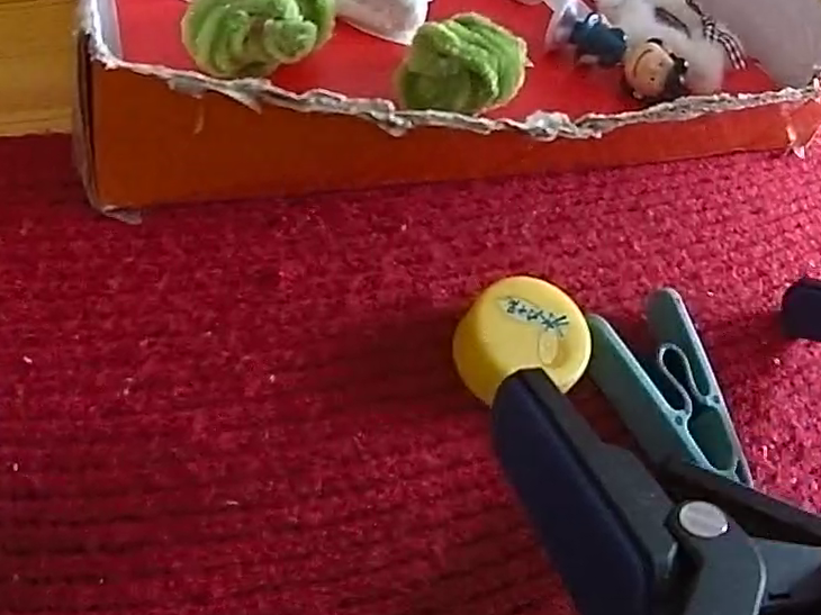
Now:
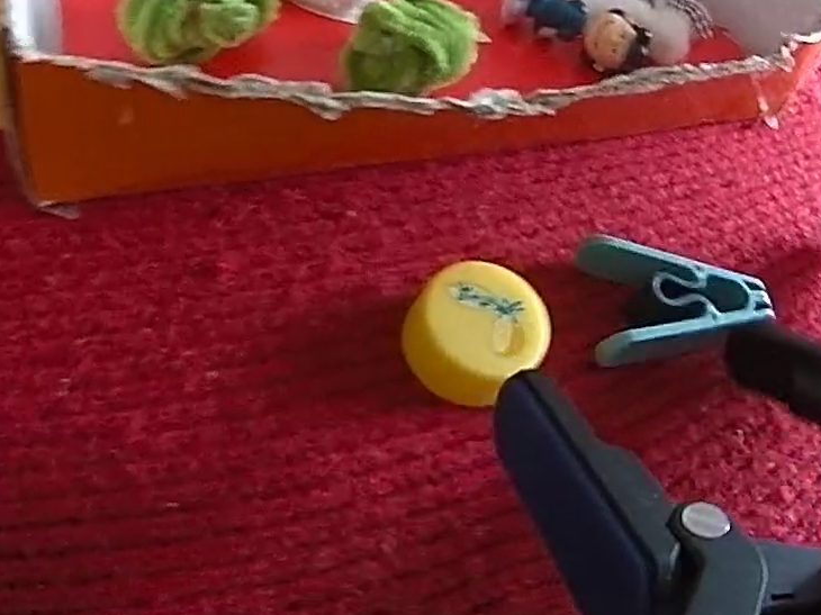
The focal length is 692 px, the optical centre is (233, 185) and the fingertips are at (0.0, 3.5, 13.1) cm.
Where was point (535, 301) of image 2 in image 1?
[578, 317]
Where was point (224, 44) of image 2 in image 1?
[284, 59]
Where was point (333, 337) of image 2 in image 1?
[387, 346]
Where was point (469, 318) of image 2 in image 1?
[517, 330]
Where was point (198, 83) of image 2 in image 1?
[272, 96]
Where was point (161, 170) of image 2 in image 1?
[226, 179]
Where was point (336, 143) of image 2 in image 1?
[394, 159]
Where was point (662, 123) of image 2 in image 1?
[697, 150]
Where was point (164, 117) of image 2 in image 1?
[236, 128]
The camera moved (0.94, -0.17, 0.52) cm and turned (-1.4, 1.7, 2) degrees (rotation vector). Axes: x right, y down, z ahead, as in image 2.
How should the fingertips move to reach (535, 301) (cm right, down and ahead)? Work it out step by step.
Same point in image 1: (578, 317)
Lens distortion: too large to triangulate
Depth by eye ≈ 14.1 cm
Right of the camera ≈ 6.7 cm
Down from the camera ≈ 2.6 cm
Offset = (right, down, depth) - fingertips = (6.7, 2.6, 14.1) - (0.0, 3.5, 13.1) = (6.7, -0.9, 1.0) cm
Between the fingers? no
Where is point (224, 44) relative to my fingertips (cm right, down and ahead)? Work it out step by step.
Same point in image 1: (284, 59)
Lens distortion: small
With the camera's turn undone = (284, 59) rotated by (1.4, -1.7, -2) degrees = (259, 40)
Disparity in x = 259 - 224 = 35 px
Pixels from centre = 259 - 233 = 26 px
Depth = (focal length × move right - pixels from centre × move ahead) / disparity = (692 × 0.94 - 26 × 0.52) / 35 = (650.48 - 13.52) / 35 = 636.96 / 35 = 18.2 cm
Right of the camera = (x - centre x) × depth / focal length = (224 - 233) × 18.2 / 692 = -0.2 cm
Down from the camera = (y - centre y) × depth / focal length = (44 - 185) × 18.2 / 692 = -3.7 cm
Offset = (right, down, depth) - fingertips = (-0.2, -3.7, 18.2) - (0.0, 3.5, 13.1) = (-0.2, -7.2, 5.1) cm
Between the fingers? no
